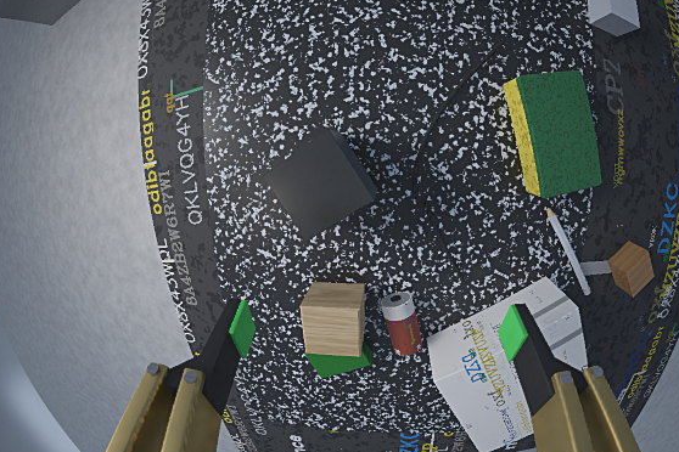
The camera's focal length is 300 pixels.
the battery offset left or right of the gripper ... right 2.4 centimeters
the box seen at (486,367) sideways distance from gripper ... right 8.6 centimeters
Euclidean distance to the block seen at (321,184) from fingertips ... 10.1 centimeters
